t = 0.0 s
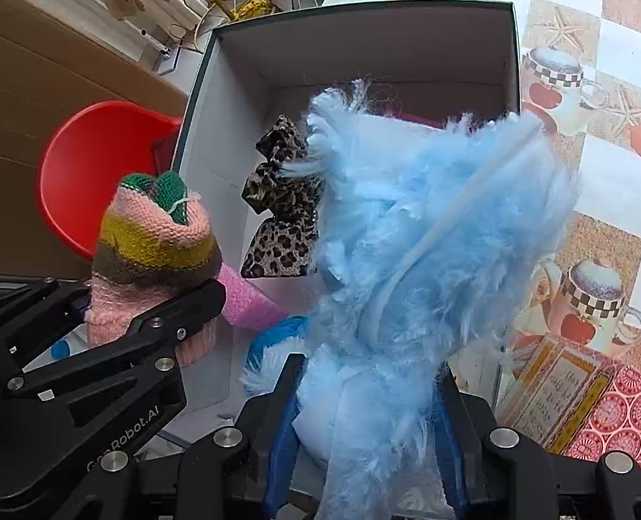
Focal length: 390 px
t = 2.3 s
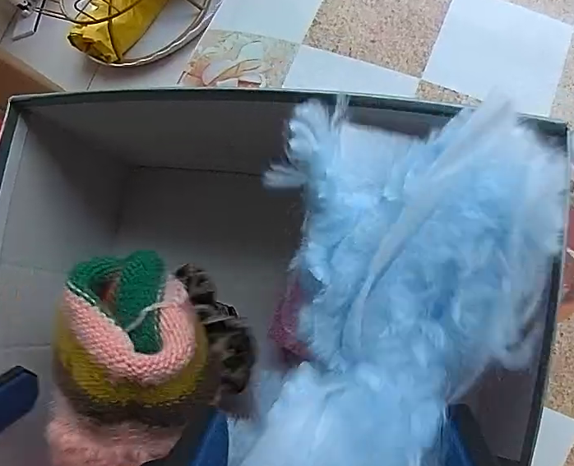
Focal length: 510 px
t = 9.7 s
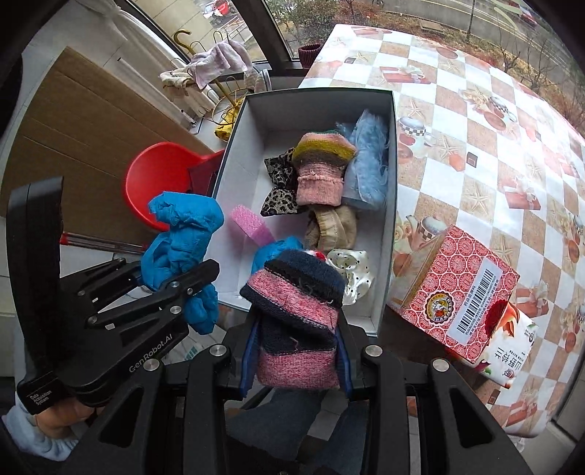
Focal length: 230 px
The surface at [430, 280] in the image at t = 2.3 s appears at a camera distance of 117 millimeters.
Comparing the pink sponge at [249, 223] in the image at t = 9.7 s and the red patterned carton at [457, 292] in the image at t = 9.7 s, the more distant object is the pink sponge.
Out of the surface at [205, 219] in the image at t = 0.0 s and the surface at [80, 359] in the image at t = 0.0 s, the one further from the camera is the surface at [205, 219] in the image at t = 0.0 s.
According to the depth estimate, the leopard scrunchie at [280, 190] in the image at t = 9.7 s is 280 millimeters from the camera.
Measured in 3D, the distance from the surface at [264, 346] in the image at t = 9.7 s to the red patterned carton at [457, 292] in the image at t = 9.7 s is 128 millimeters.
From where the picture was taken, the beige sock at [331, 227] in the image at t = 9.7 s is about 260 millimeters away.
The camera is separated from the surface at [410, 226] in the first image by 81 millimeters.
